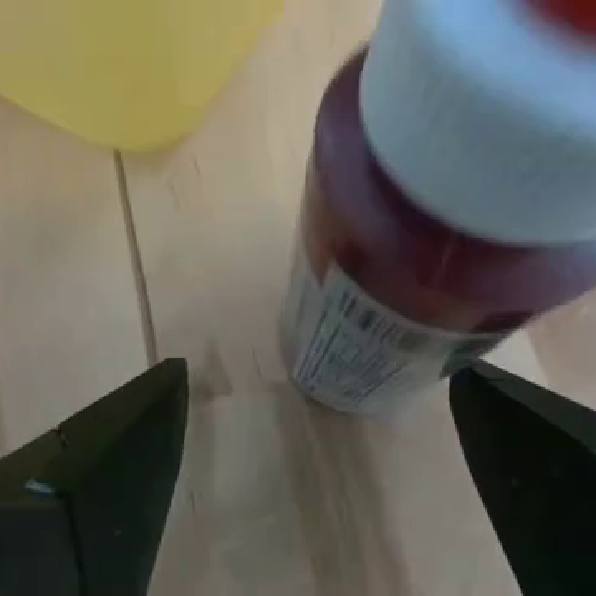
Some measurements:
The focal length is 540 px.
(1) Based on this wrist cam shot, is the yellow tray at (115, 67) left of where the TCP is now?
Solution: Yes.
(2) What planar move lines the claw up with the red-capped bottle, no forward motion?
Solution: Right: 0.5 centimeters, then up: 5.5 centimeters.
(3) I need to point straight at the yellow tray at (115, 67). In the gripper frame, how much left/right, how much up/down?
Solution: Left: 5.7 centimeters, then up: 6.3 centimeters.
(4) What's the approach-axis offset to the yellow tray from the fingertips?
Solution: About 6.7 centimeters.
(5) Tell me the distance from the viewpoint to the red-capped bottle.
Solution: About 3.3 centimeters.
